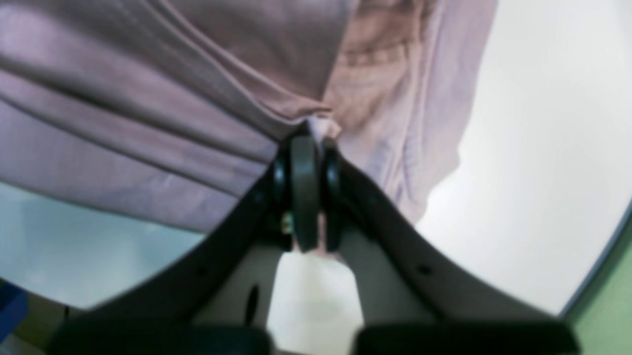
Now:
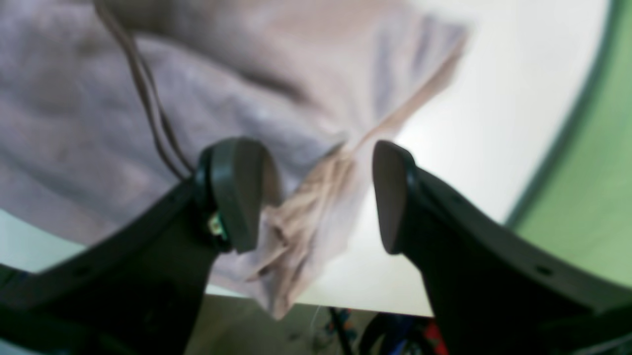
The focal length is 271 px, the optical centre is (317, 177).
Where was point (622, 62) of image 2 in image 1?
out of view
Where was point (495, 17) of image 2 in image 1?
out of view
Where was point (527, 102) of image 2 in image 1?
out of view
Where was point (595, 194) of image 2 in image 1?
out of view
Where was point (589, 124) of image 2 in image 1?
out of view
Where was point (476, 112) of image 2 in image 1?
out of view
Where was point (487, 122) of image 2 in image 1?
out of view
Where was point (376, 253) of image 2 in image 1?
hidden
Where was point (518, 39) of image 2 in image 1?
out of view
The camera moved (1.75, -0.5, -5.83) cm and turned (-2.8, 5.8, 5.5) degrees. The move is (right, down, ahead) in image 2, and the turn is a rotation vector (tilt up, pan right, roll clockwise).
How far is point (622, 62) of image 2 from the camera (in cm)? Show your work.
Same point in image 1: out of view, so can't triangulate
Estimated depth ≈ 19.4 cm
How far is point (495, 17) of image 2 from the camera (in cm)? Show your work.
Same point in image 1: out of view, so can't triangulate
Estimated depth ≈ 16.0 cm
